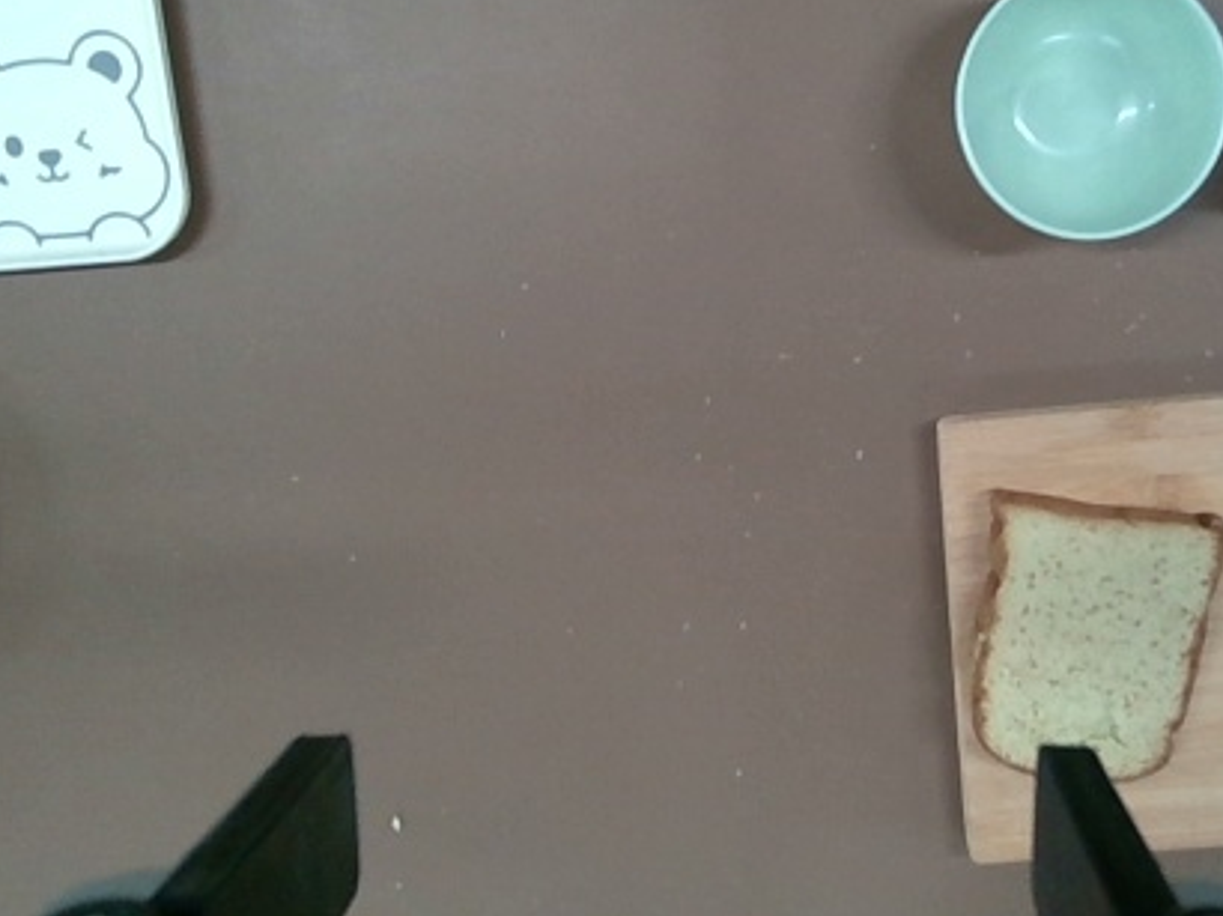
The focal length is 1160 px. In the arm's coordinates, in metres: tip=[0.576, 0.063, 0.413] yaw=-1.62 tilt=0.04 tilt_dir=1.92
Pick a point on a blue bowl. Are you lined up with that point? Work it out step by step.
Blue bowl: at (1096, 76)
Where the gripper would land: (785, 360)
Gap right in the image ≈ 0.146 m
Gap up in the image ≈ 0.135 m
Image right, in the arm's axes = (cos(yaw), sin(yaw)) = (cos(-1.62), sin(-1.62)) = (-0.049, -0.999)
Image up, in the arm's axes = (-sin(yaw), cos(yaw)) = (0.999, -0.049)
Move = gap right × image right + gap up × image up = 0.146 × (-0.049, -0.999) + 0.135 × (0.999, -0.049) = (0.128, -0.152) m
New position = tip + move = (0.576, 0.063) + (0.128, -0.152) = (0.704, -0.089) m
Distance to move = √(0.128² + (-0.152)²) = 0.199 m
Lined up (within 0.02 m)? 0.199 ≥ 0.02, so no
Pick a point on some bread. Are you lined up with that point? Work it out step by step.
Bread: at (1096, 601)
Where the gripper would land: (785, 360)
Gap right in the image ≈ 0.150 m
Gap up in the image ≈ -0.114 m
Image right, in the arm's axes = (cos(yaw), sin(yaw)) = (cos(-1.62), sin(-1.62)) = (-0.049, -0.999)
Image up, in the arm's axes = (-sin(yaw), cos(yaw)) = (0.999, -0.049)
Move = gap right × image right + gap up × image up = 0.150 × (-0.049, -0.999) + (-0.114) × (0.999, -0.049) = (-0.121, -0.144) m
New position = tip + move = (0.576, 0.063) + (-0.121, -0.144) = (0.455, -0.081) m
Distance to move = √((-0.121)² + (-0.144)²) = 0.188 m
Lined up (within 0.02 m)? 0.188 ≥ 0.02, so no
